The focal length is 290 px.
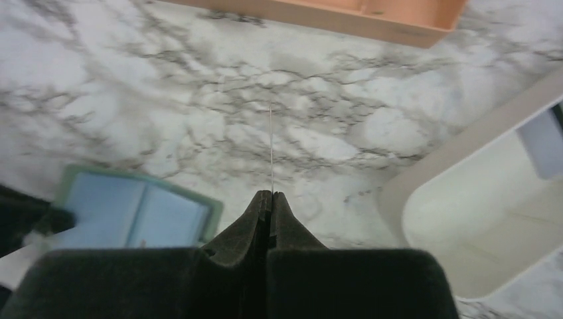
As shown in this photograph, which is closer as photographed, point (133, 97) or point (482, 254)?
point (482, 254)

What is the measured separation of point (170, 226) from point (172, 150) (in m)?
0.079

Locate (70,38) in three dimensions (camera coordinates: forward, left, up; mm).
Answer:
(305, 228, 132)

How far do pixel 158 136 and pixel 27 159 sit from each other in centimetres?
14.9

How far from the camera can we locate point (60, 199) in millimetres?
311

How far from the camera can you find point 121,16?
0.994 feet

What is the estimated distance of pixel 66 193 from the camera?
1.018 ft

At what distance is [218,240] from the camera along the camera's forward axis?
3.33 inches

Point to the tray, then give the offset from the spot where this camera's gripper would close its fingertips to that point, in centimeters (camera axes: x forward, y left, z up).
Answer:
(465, 142), offset (10.3, -16.6, 3.5)

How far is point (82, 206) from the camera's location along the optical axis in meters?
0.304

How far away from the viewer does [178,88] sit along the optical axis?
11.96 inches

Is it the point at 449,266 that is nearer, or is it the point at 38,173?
the point at 449,266

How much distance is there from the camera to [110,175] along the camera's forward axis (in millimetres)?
302

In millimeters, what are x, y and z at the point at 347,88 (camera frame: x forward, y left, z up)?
(298, -67, 75)

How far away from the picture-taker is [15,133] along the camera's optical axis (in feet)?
1.020

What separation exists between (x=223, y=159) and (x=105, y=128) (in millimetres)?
133

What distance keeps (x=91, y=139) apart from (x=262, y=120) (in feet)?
0.611

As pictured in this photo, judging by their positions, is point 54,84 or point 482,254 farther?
point 54,84
